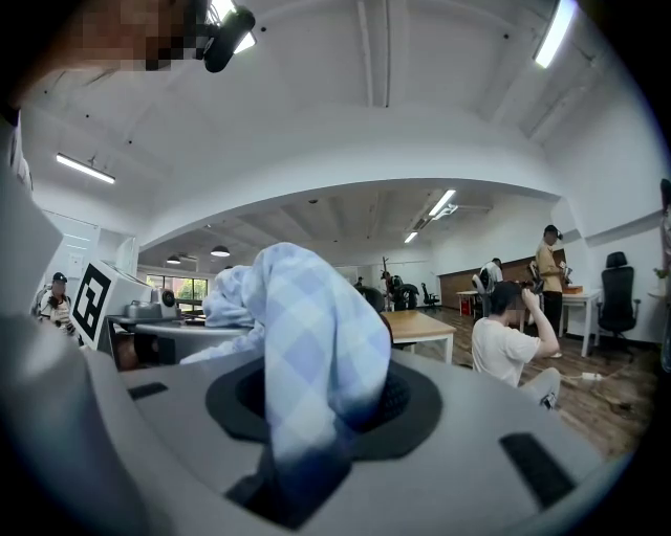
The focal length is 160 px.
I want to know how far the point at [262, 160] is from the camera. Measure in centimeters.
163.1
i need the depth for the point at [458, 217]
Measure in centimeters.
369.9
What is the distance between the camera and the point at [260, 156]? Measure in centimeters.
164.9
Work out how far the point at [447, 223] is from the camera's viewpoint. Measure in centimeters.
426.2
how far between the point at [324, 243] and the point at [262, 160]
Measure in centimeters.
512.9
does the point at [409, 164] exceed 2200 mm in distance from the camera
No.
